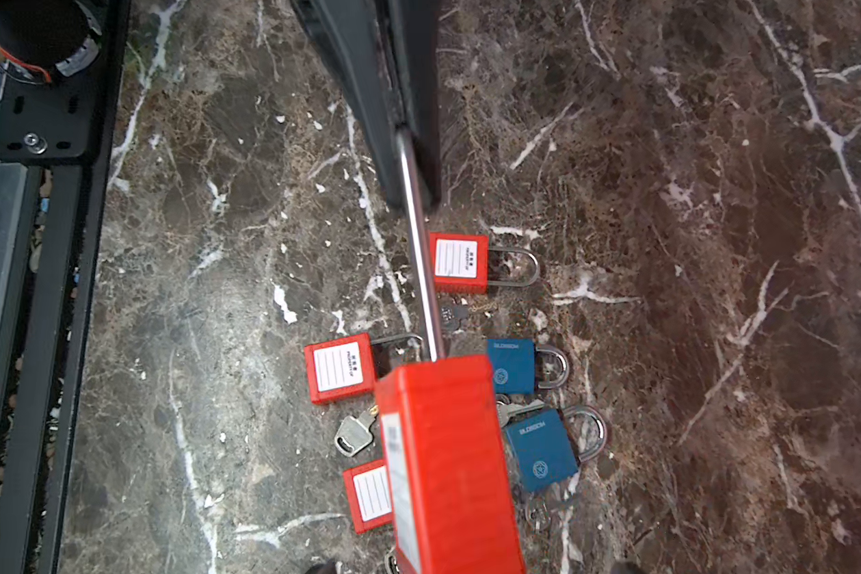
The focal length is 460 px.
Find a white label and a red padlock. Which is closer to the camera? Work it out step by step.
White label: pixel (394, 444), depth ≈ 9.5 cm
Red padlock: pixel (457, 253), depth ≈ 34.5 cm
Depths: 9.5 < 34.5
Closer to the camera: white label
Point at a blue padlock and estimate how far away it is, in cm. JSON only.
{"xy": [512, 353], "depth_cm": 33.6}
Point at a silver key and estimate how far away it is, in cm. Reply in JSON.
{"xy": [353, 438], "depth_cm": 32.6}
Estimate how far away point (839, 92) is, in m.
0.43
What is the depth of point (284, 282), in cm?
35.2
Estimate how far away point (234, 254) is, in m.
0.35
